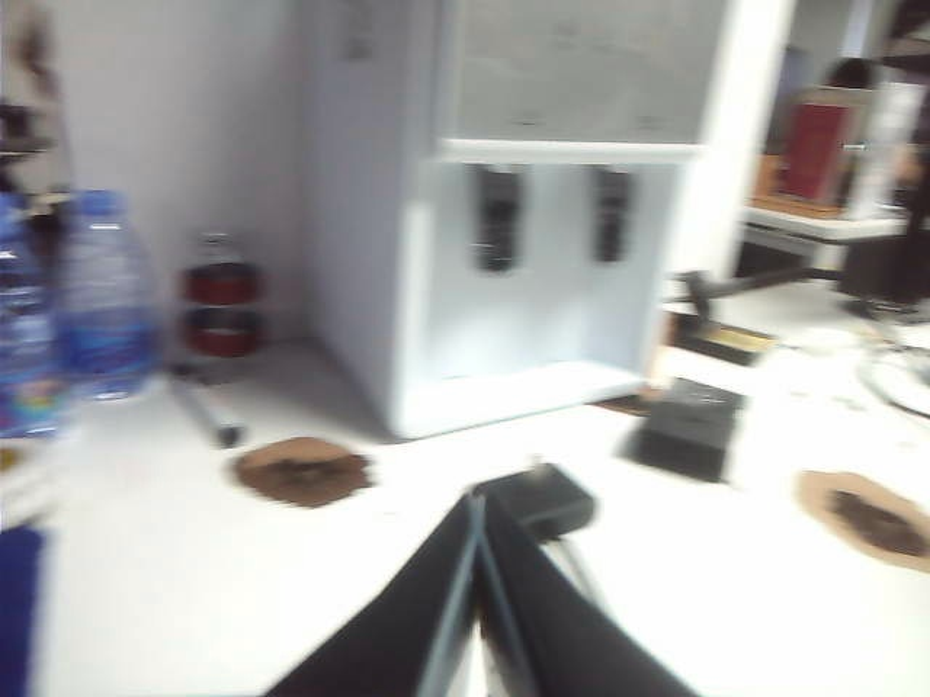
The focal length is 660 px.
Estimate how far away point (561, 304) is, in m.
0.57
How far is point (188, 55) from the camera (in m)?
0.57
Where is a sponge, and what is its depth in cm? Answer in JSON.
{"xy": [696, 427], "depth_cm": 48.7}
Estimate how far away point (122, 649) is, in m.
0.32
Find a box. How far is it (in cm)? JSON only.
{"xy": [541, 498], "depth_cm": 41.1}
